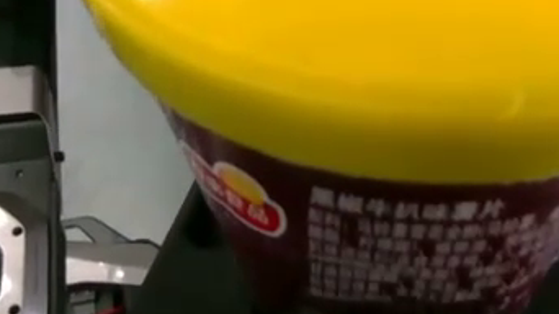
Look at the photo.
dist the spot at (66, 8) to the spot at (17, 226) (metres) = 1.246
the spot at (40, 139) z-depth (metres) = 0.445
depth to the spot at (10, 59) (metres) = 0.459
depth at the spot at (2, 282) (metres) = 0.403
